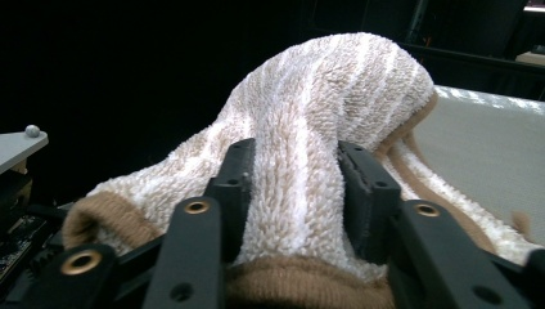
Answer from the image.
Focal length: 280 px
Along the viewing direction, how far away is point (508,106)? 25.3cm.
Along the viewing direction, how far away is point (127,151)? 97.7cm.
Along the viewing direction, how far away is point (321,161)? 9.1cm.
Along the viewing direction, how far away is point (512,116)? 24.8cm.
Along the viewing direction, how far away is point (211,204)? 7.4cm.
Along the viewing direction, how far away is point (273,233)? 7.9cm.
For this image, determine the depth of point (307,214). 8.1cm.
